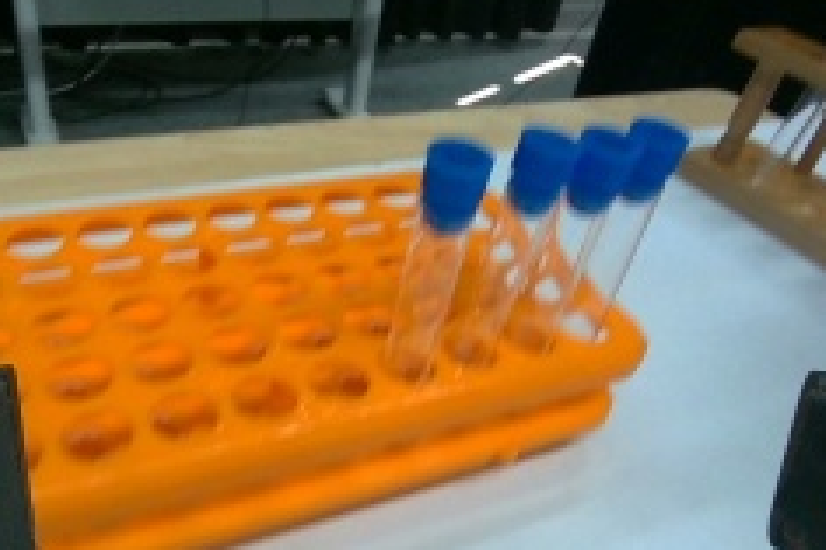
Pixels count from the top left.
Operator: A crop window starts centred on the image; to bring it closer to the orange rack seen at (183, 317), should it slide right or left?
A: right B: left
Robot: B
Operator: Would the centre of the photo get closer to the orange rack seen at (183, 317) if the orange rack seen at (183, 317) were nudged slightly leftward?
A: no B: yes
Robot: A
